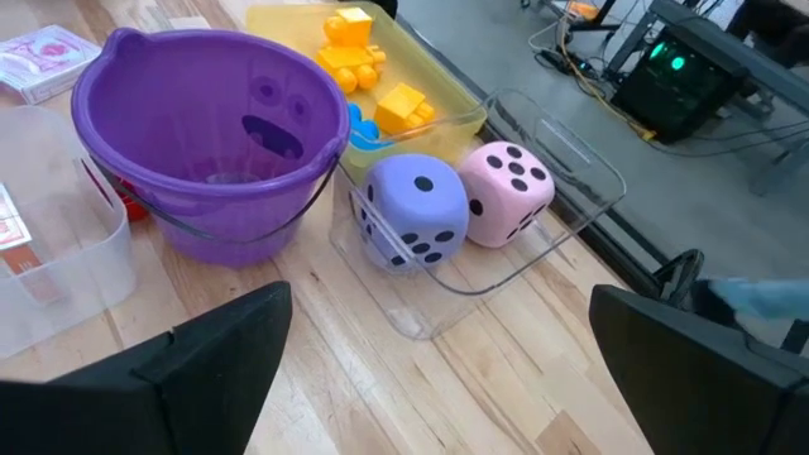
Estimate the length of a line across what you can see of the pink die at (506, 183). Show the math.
Actual size ≈ 9.7 cm
Edge pixels: (500, 142), (515, 237)
Size in pixels = √((515 - 500)² + (237 - 142)²) = 96 px
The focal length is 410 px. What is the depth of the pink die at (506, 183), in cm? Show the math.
Distance = focal length · actual size / size in pixels = 410 · 9.7 / 96 = 41.4 cm
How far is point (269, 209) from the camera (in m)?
0.257
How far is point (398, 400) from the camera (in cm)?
32.0
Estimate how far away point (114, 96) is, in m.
0.269
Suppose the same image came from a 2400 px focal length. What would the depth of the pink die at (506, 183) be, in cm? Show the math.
Distance = focal length · actual size / size in pixels = 2400 · 9.7 / 96 = 242.5 cm
